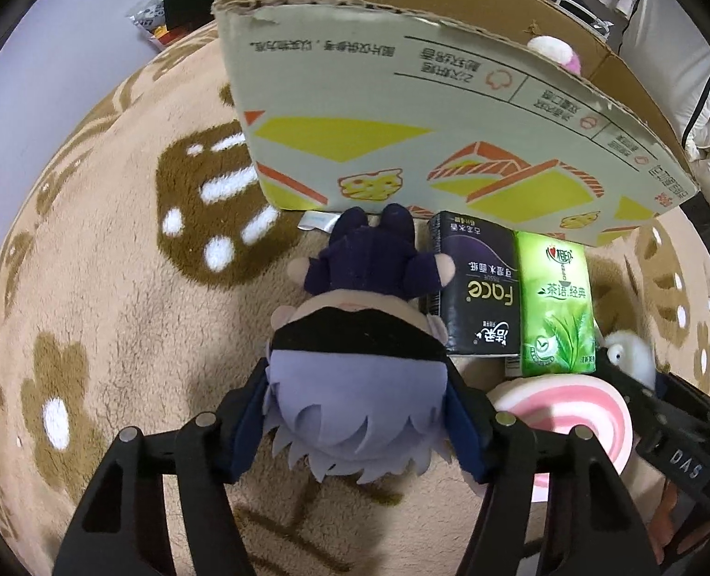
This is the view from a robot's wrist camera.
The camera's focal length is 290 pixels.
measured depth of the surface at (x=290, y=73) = 60 millimeters
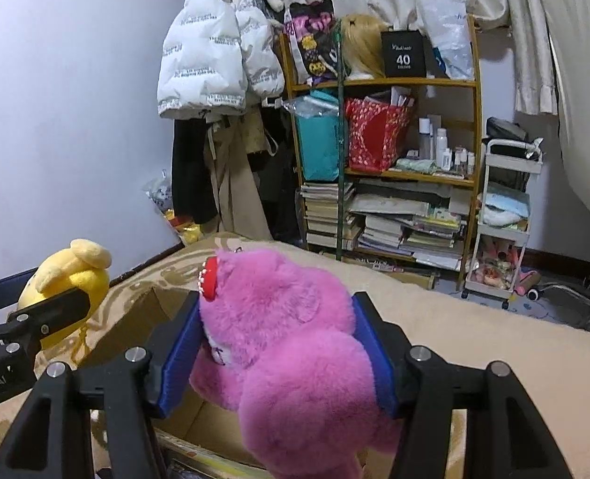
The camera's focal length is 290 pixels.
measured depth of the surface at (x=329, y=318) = 100 millimeters
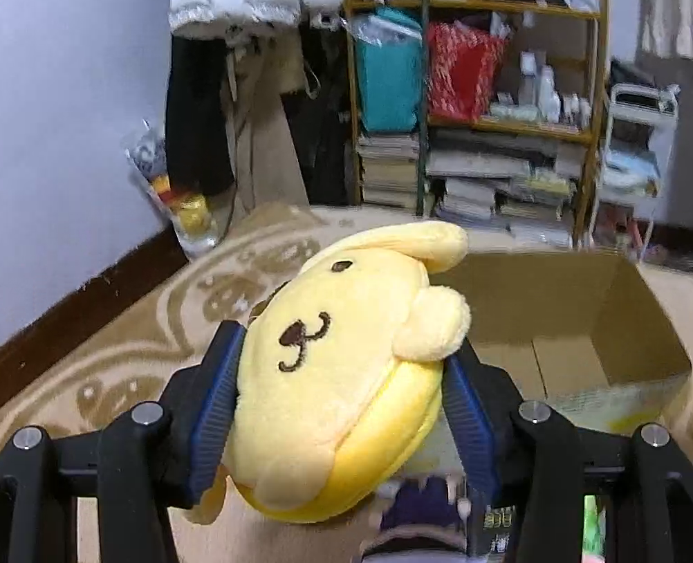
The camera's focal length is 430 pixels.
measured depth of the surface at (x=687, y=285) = 451 millimeters
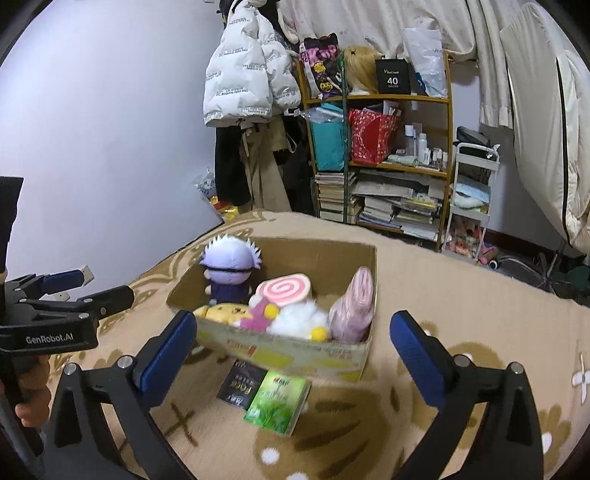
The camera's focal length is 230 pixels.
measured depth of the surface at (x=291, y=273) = 356 millimeters
